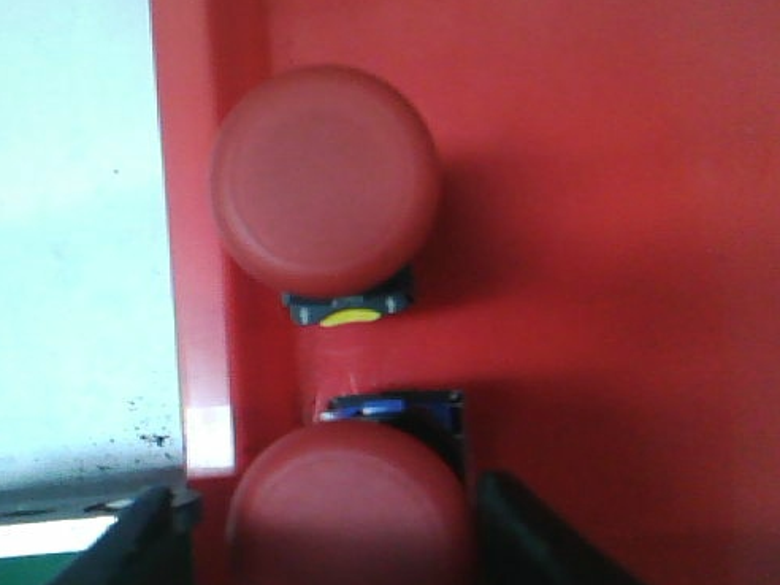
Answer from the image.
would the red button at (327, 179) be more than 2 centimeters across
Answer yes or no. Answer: yes
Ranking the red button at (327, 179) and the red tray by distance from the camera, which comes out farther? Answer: red tray
